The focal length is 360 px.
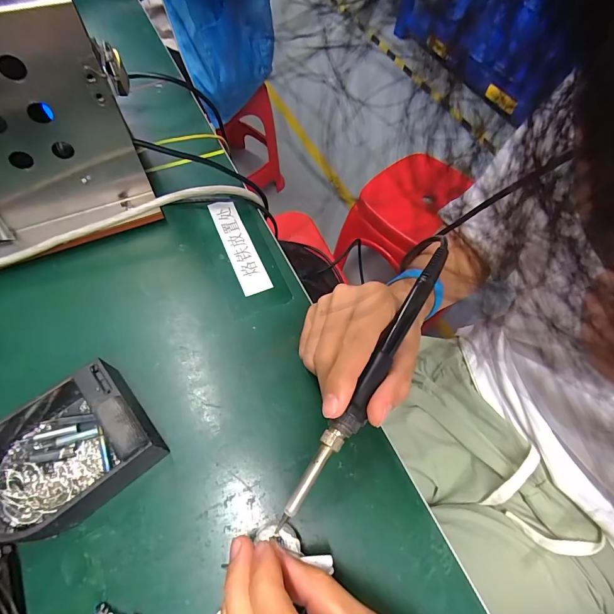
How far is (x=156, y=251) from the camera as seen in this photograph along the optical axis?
332 millimetres

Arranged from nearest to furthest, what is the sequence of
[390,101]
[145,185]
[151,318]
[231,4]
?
1. [151,318]
2. [145,185]
3. [231,4]
4. [390,101]

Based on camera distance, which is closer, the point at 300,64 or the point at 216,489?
the point at 216,489

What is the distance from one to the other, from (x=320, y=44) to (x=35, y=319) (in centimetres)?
109.1

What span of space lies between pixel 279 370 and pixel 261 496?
87mm

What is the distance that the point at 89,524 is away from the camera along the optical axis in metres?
0.225

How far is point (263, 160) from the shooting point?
1.565 metres

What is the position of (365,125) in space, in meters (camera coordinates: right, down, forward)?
(0.219, -0.677, 1.346)

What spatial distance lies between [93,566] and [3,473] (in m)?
0.082

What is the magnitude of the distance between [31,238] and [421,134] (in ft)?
4.502

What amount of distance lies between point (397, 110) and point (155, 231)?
121.5 cm

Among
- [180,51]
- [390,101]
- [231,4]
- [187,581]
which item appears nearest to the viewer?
[187,581]

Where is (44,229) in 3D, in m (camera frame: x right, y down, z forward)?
(-0.236, -0.069, 0.325)

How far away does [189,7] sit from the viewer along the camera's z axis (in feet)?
2.408

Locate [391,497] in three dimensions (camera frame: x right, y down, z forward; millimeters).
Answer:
(57, 127, 241)

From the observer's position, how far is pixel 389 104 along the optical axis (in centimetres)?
127.3

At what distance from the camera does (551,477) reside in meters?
0.370

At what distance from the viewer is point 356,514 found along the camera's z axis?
236 millimetres

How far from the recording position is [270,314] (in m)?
0.303

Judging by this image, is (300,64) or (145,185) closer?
(145,185)

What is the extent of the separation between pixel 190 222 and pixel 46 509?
250mm

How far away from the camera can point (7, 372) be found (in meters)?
0.275
